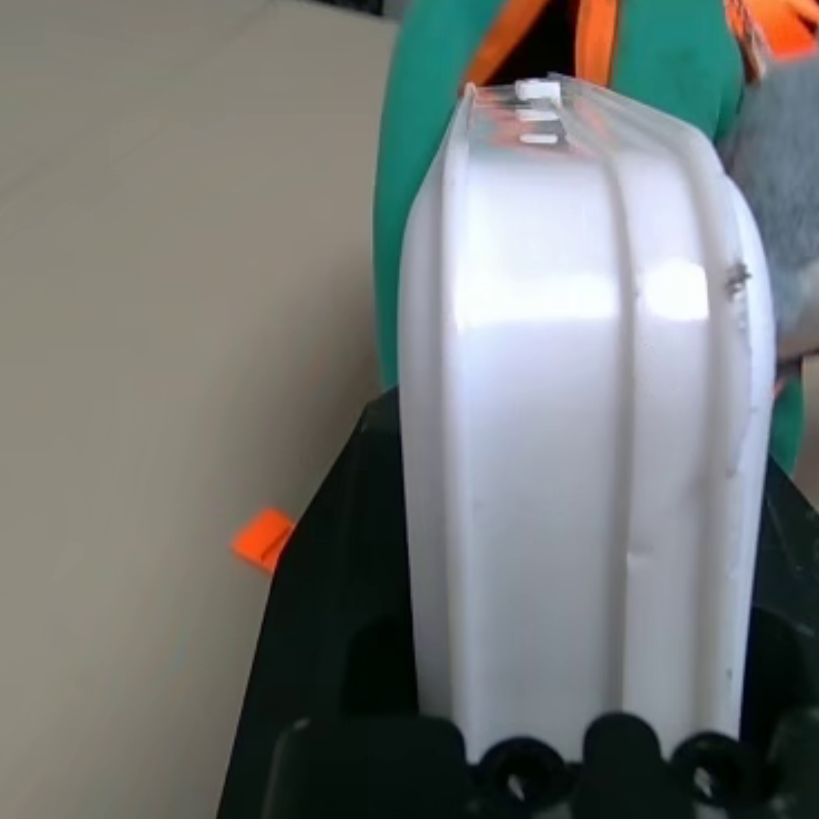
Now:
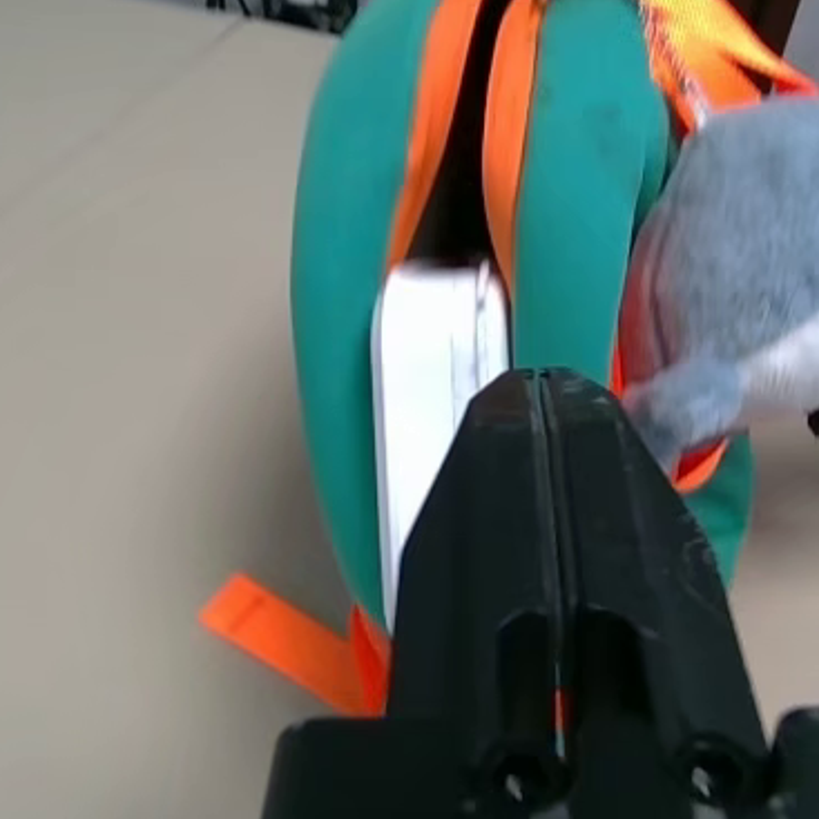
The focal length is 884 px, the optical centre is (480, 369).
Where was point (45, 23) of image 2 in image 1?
out of view
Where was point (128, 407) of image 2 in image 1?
[177, 353]
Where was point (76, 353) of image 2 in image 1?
[127, 301]
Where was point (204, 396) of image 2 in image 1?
[250, 346]
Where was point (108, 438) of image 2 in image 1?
[158, 380]
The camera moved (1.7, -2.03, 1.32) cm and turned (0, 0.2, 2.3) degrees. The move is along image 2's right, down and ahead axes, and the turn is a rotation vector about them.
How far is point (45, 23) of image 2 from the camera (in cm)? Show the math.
In image 1: out of view, so can't triangulate
Depth ≈ 72.8 cm
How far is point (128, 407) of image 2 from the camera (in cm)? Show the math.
In image 1: (177, 353)
Lens distortion: small
Corrected for the turn = (177, 353) rotated by (0, -0.2, -2.3) degrees = (173, 365)
Disparity in x = 173 - 128 = 45 px
Pixels from centre = 173 - 480 = -307 px
Depth = (focal length × move right - pixels from centre × move ahead) / disparity = (884 × 1.7 - (-307) × 1.32) / 45 = (1502.8 - (-405.24)) / 45 = 1908.04 / 45 = 42.4 cm
